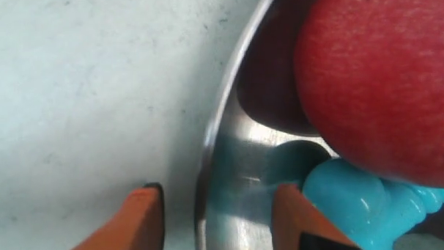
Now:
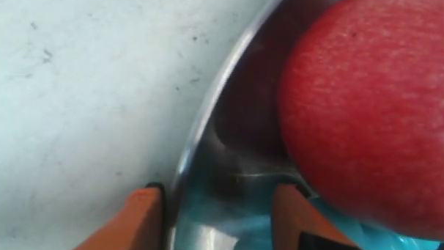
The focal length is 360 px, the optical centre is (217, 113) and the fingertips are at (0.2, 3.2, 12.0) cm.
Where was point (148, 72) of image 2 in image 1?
[179, 8]
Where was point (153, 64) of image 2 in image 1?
out of view
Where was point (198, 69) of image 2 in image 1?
[227, 9]
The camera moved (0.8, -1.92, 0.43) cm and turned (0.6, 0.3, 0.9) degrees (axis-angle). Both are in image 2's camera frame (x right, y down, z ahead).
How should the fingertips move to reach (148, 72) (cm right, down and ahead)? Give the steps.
Match in image 1: (179, 8)
Lens distortion: small
With the camera's turn undone = (179, 8) rotated by (-0.6, -0.3, -0.9) degrees = (176, 13)
Parallax in y = 13 − 72 = -59 px
Pixels from centre = 13 − 113 = -100 px
Depth = (focal length × move down − pixels from centre × move ahead) ÷ parallax = (360 × (-1.92) − (-100) × 0.43) ÷ (-59) = (-691.2 − (-43)) ÷ (-59) = -648.2 ÷ (-59) = 11.0 cm
Right of the camera = (x − centre x) × depth ÷ focal length = (148 − 217) × 11.0 ÷ 360 = -2.1 cm
Down from the camera = (y − centre y) × depth ÷ focal length = (72 − 113) × 11.0 ÷ 360 = -1.3 cm
From the fingertips = (right, down, depth) − fingertips = (-2.1, -1.3, 11.0) − (0.2, 3.2, 12.0) = (-2.3, -4.5, -1.0) cm
Would closing now pinch that exact spot? no
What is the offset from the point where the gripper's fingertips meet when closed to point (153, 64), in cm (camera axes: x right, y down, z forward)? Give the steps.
Match in image 1: out of view, so can't triangulate
Depth ≈ 11.1 cm
Right of the camera = (x − centre x) × depth ÷ focal length = (153 − 217) × 11.1 ÷ 360 = -2.0 cm
Down from the camera = (y − centre y) × depth ÷ focal length = (64 − 113) × 11.1 ÷ 360 = -1.5 cm
From the fingertips = (right, down, depth) − fingertips = (-2.0, -1.5, 11.1) − (0.2, 3.2, 12.0) = (-2.2, -4.7, -0.9) cm
Would closing now pinch that exact spot? no
